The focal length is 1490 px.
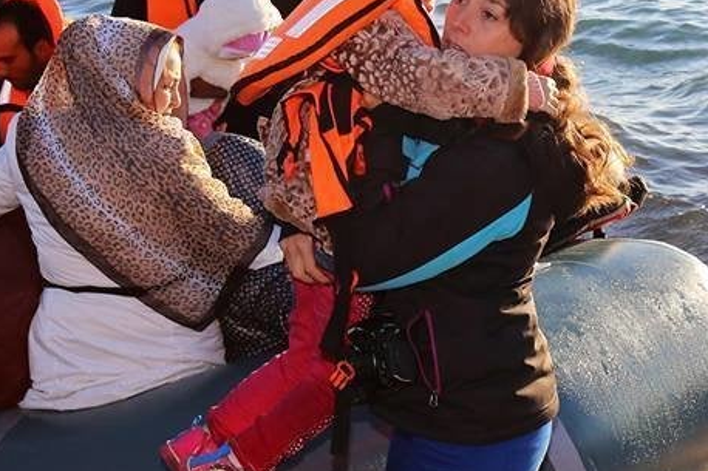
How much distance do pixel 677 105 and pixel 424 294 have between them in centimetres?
669

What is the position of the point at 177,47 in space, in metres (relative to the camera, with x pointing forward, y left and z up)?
(3.18, 0.38, 0.40)

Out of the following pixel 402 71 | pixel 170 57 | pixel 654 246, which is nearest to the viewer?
pixel 402 71

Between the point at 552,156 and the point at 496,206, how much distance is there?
13cm

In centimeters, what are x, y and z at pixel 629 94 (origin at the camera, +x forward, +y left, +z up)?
(932, -167, 86)

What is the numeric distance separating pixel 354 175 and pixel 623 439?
4.15ft

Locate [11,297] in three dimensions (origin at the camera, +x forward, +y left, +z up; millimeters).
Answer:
(3457, 806, -145)

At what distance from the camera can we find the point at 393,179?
8.67 ft

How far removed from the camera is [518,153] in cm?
258

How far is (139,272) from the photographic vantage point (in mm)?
3260

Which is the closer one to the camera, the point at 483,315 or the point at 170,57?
the point at 483,315

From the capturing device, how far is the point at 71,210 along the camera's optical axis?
318 cm

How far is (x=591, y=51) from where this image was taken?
10.3 m

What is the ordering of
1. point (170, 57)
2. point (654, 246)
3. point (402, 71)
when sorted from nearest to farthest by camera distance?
1. point (402, 71)
2. point (170, 57)
3. point (654, 246)

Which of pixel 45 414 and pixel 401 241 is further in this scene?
pixel 45 414

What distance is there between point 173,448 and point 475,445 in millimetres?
651

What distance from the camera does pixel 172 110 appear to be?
328 centimetres

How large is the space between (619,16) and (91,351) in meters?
7.99

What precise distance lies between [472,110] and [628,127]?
630 centimetres

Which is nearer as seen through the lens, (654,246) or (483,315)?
(483,315)

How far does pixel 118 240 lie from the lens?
3207 mm

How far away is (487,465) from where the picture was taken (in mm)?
2751

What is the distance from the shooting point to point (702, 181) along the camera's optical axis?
304 inches
